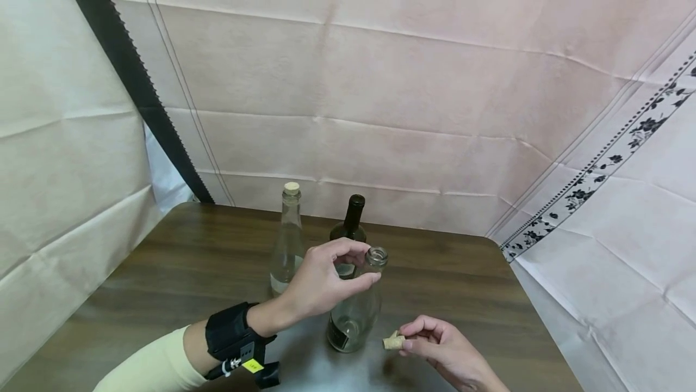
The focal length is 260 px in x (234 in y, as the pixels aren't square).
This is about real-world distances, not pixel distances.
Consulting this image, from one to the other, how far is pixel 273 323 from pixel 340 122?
431mm

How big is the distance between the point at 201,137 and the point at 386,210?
512 millimetres

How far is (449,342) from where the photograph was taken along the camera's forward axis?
389mm

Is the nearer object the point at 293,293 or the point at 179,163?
the point at 293,293

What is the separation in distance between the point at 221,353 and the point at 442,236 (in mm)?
707

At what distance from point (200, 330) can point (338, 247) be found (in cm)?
20.4

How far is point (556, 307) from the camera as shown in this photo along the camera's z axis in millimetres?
694

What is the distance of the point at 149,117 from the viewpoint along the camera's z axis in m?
0.514

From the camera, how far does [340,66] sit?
1.548 feet

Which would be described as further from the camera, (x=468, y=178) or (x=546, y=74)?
(x=468, y=178)

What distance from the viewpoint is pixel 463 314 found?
60.5 cm

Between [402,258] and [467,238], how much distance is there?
27.6cm

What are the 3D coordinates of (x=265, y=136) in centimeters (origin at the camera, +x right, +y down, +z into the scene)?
(-18.9, -14.8, 58.0)

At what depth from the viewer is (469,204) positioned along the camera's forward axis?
0.746m

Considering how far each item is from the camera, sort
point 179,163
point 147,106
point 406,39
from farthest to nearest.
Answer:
point 179,163
point 147,106
point 406,39

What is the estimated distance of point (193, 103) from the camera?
508mm

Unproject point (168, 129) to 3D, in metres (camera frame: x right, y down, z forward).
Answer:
(-0.385, -0.157, 0.546)

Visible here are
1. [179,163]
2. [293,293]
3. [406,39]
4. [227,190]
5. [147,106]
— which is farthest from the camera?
[227,190]

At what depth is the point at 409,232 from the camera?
82.2 centimetres

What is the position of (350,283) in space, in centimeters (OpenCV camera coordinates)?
(0.1, 12.1, 32.3)

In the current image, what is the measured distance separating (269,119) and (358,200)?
0.286m

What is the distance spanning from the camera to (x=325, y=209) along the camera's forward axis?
2.543 ft
